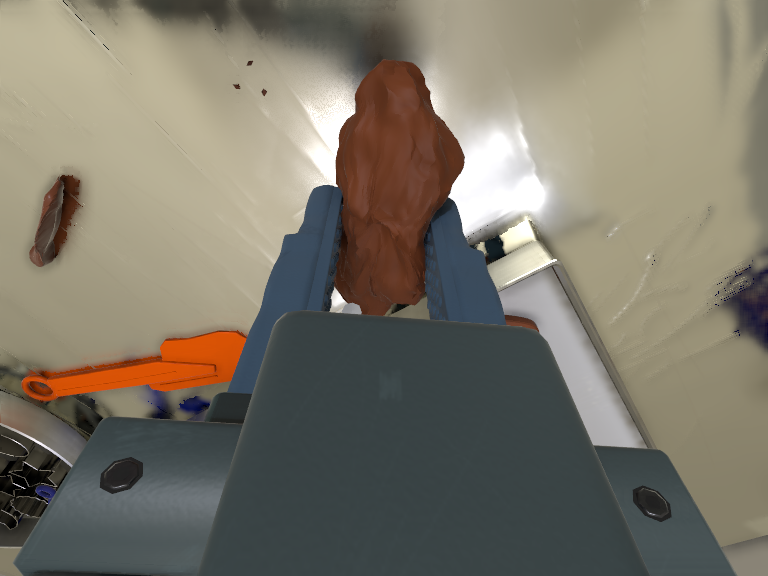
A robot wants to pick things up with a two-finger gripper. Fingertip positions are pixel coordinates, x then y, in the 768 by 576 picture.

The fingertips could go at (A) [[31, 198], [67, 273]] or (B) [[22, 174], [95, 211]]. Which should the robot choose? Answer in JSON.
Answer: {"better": "B", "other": "slips"}

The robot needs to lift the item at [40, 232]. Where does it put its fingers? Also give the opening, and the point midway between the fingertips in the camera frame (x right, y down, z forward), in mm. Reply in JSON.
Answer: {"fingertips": [[31, 216], [76, 238]], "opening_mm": 26, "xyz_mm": [-204, -37, 282]}

